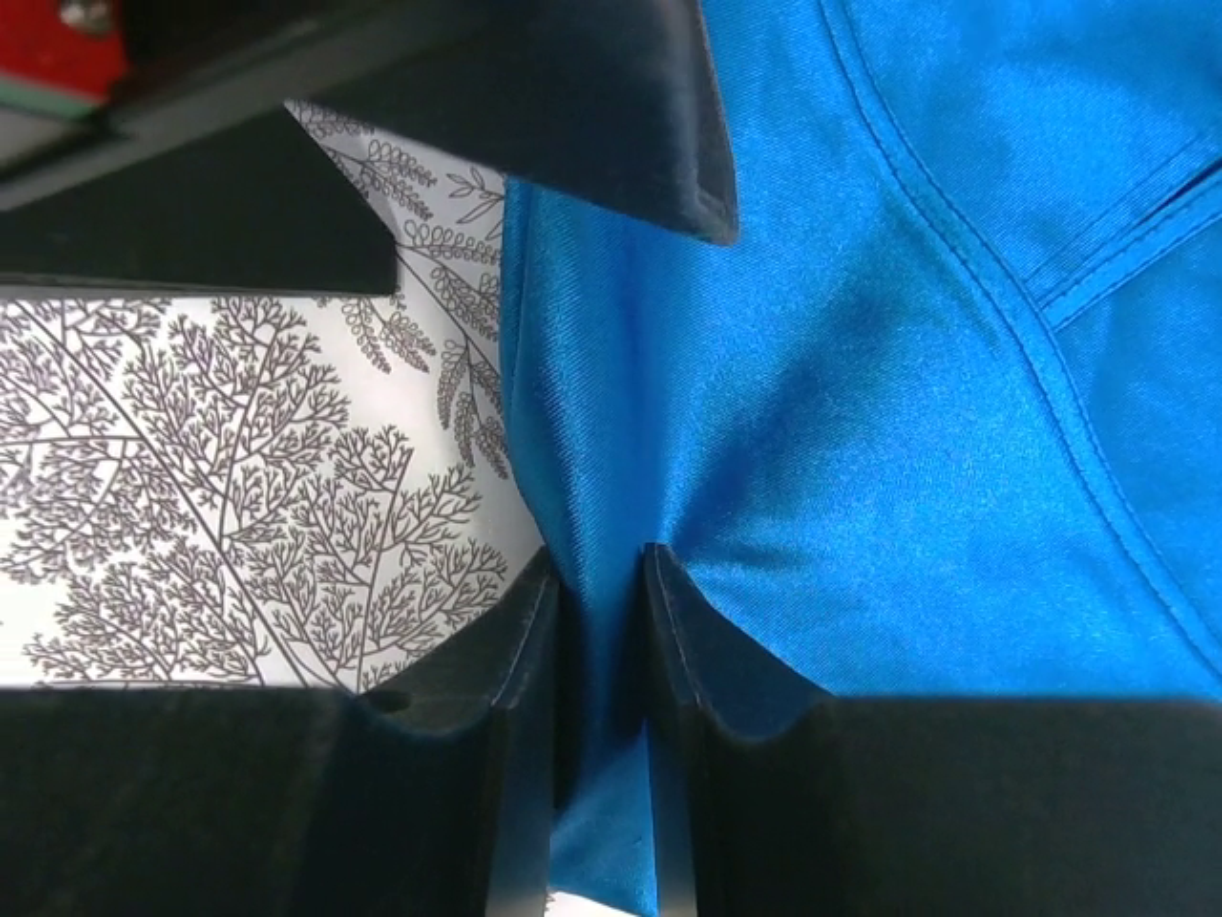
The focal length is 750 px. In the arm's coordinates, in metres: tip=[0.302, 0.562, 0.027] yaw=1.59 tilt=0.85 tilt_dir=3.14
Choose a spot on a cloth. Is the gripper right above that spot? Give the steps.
Cloth: pixel (913, 421)
Going straight down, the gripper lands at: (604, 563)
Offset right in the picture ≈ 0.063 m
Offset up in the picture ≈ 0.028 m
Picture right, in the arm's axes = (cos(yaw), sin(yaw)) = (cos(1.59), sin(1.59)) = (-0.019, 1.000)
Picture up, in the arm's axes = (-sin(yaw), cos(yaw)) = (-1.000, -0.019)
Move = offset right * picture right + offset up * picture up = 0.063 * (-0.019, 1.000) + 0.028 * (-1.000, -0.019) = (-0.029, 0.062) m
New position = tip + move = (0.302, 0.562) + (-0.029, 0.062) = (0.273, 0.624) m
Distance to move = sqrt((-0.029)^2 + 0.062^2) = 0.068 m
Lined up (within 0.02 m)? 0.068 >= 0.02, so no
